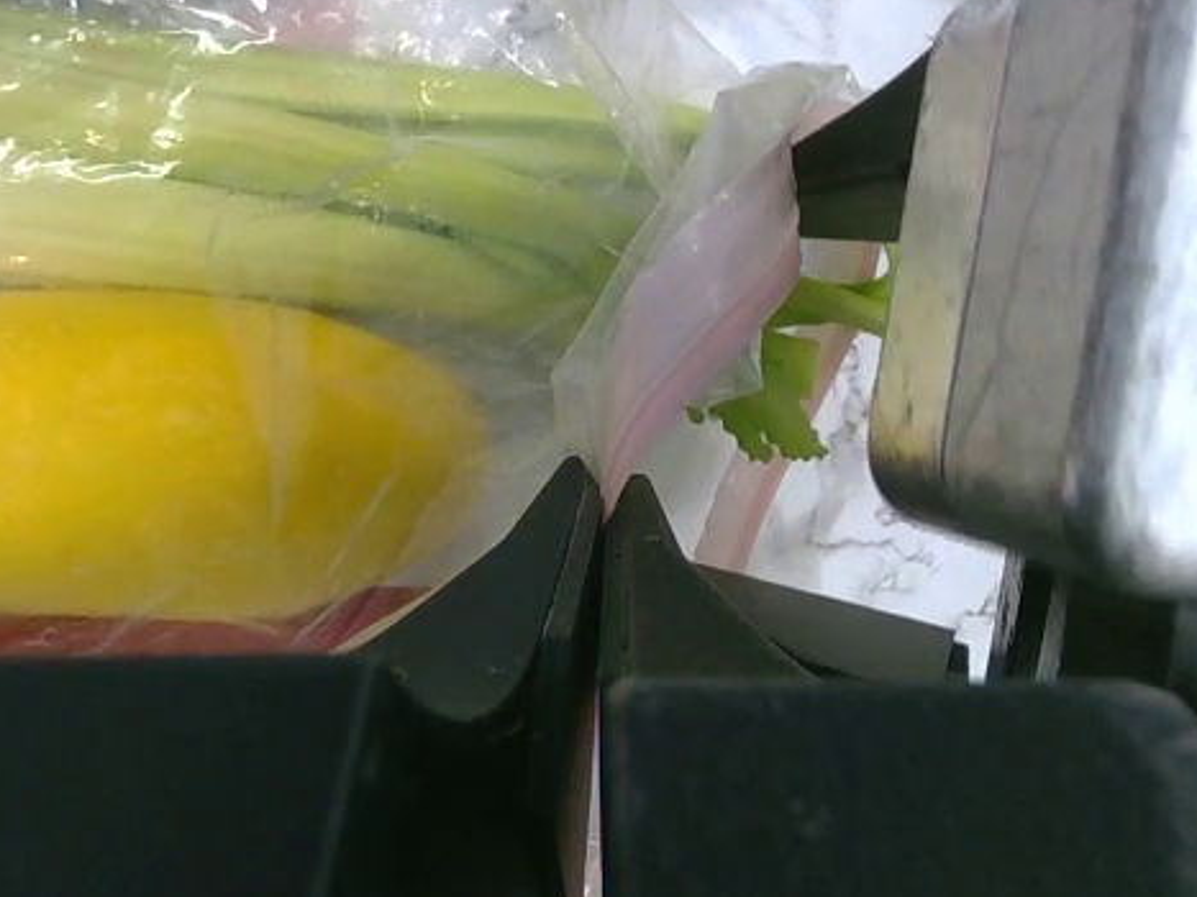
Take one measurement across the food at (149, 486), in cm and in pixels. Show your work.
Real span ≈ 5.7 cm
Opposite edges: (149, 293), (149, 618)
Span in pixels = 618 - 293 = 325 px
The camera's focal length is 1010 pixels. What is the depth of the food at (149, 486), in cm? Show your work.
Distance from the camera = focal length · real span / span in pixels = 1010 · 5.7 / 325 = 17.7 cm
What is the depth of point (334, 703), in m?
0.04
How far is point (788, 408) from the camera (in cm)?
22.9
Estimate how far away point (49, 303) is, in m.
0.17
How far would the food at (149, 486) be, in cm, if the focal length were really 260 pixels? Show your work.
Distance from the camera = focal length · real span / span in pixels = 260 · 5.7 / 325 = 4.6 cm
